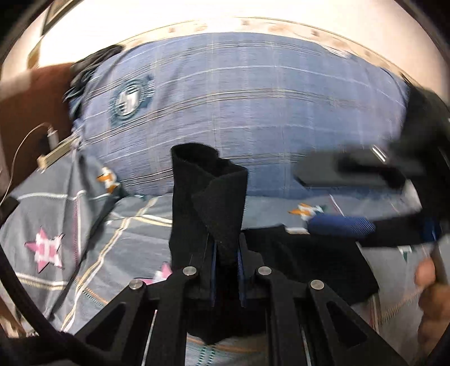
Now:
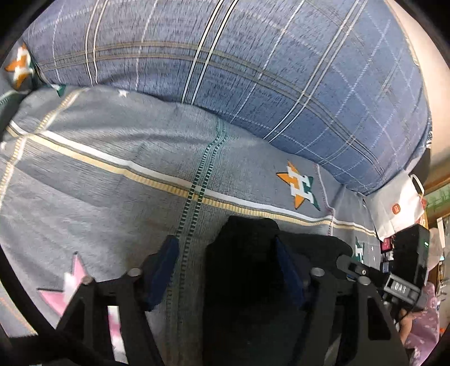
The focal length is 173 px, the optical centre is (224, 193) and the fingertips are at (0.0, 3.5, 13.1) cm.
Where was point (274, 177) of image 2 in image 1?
[287, 214]
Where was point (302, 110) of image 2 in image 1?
[290, 165]
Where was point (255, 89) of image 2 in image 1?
[253, 169]
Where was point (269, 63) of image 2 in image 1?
[252, 150]
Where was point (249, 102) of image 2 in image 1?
[254, 177]
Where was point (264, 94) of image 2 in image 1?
[260, 168]
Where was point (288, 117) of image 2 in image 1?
[283, 175]
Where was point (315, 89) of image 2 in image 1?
[286, 147]
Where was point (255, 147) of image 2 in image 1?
[268, 202]
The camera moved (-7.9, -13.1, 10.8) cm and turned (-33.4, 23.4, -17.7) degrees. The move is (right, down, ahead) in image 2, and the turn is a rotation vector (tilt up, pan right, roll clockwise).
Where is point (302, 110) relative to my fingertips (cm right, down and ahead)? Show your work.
Same point in image 1: (290, 165)
Lens distortion: too large to triangulate
Depth ≈ 25.1 cm
Right of the camera ≈ 13.4 cm
Down from the camera ≈ -14.3 cm
Offset = (right, down, depth) − fingertips = (13.4, -14.3, 25.1) − (0.0, 3.5, 13.1) = (13.4, -17.8, 12.0) cm
Would closing now pinch that exact spot? no
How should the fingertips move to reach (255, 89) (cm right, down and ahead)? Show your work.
Same point in image 1: (253, 169)
Lens distortion: too large to triangulate
Depth ≈ 22.4 cm
Right of the camera ≈ 4.7 cm
Down from the camera ≈ -15.5 cm
Offset = (right, down, depth) − fingertips = (4.7, -15.5, 22.4) − (0.0, 3.5, 13.1) = (4.7, -19.0, 9.3) cm
Would closing now pinch that exact spot? no
